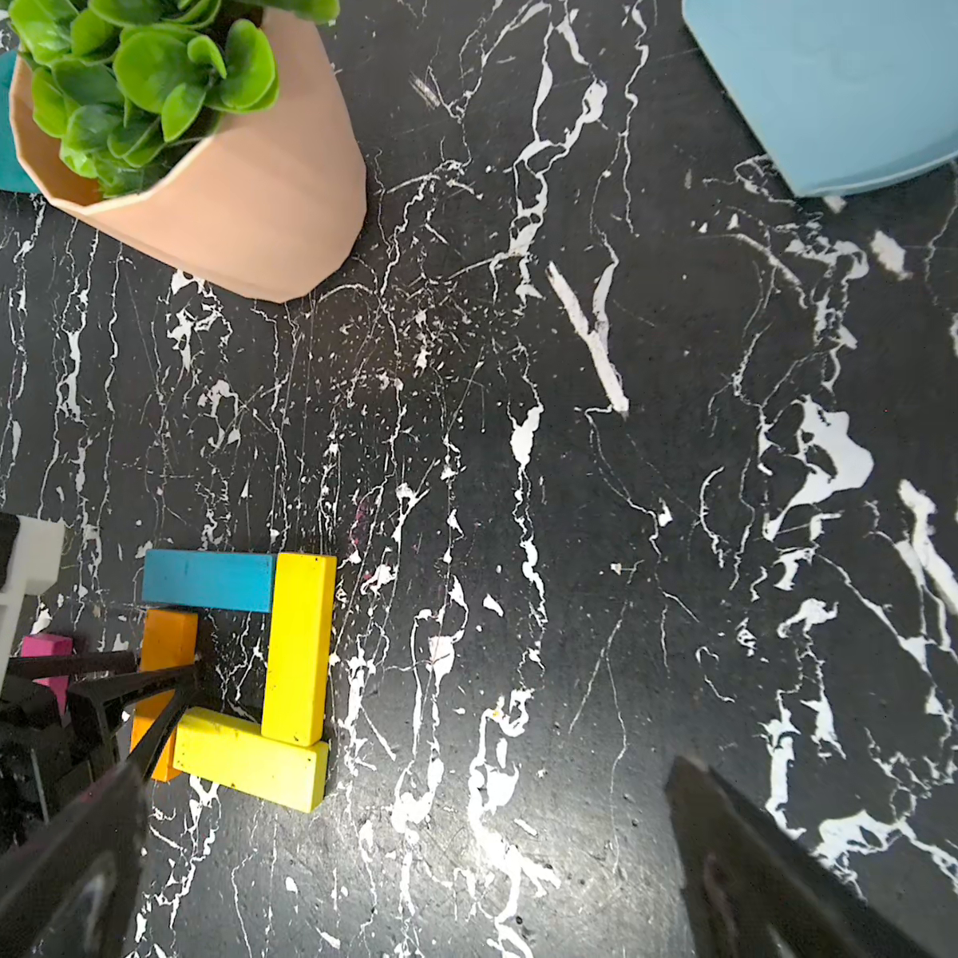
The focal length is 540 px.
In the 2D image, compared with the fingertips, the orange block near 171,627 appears higher.
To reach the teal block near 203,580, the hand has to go left.
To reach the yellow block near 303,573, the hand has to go left.
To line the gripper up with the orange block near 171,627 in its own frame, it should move 0.142 m left and 0.119 m down.
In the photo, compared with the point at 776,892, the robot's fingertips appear higher.
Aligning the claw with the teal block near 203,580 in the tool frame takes 0.122 m left and 0.095 m down.
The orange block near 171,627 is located 0.259 m from the end effector's fingertips.
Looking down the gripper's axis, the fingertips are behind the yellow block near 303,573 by 0.172 m.
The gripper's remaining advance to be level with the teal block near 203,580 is 0.189 m.
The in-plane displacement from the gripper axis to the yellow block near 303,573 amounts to 0.060 m left and 0.078 m down.
